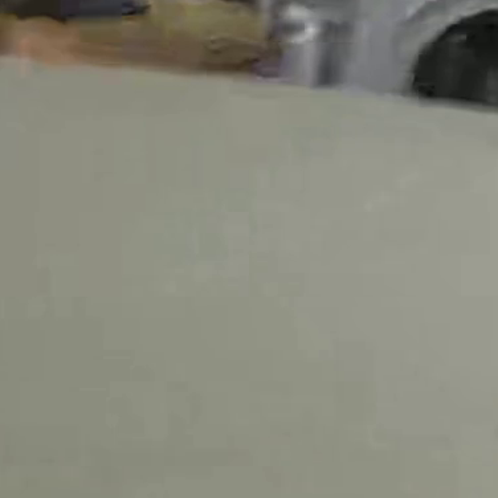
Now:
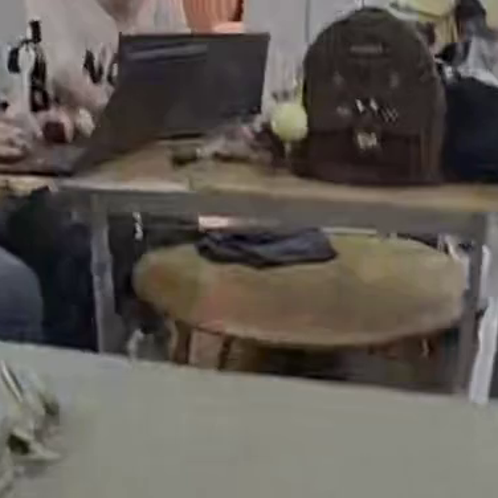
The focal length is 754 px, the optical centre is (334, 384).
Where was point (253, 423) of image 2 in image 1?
[5, 84]
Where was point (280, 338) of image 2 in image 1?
hidden
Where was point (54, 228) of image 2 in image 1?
out of view
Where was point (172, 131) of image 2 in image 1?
out of view
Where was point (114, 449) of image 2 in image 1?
out of view
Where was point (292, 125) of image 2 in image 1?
out of view
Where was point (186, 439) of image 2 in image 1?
out of view
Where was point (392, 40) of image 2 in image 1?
out of view
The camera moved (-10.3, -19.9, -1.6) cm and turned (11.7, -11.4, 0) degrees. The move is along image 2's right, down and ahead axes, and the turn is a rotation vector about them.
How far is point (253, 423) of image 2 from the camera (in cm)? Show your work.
Same point in image 1: (5, 84)
Lens distortion: too large to triangulate
Depth ~ 81.3 cm
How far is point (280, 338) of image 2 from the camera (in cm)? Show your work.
Same point in image 1: hidden, so can't triangulate
Depth ~ 138.0 cm
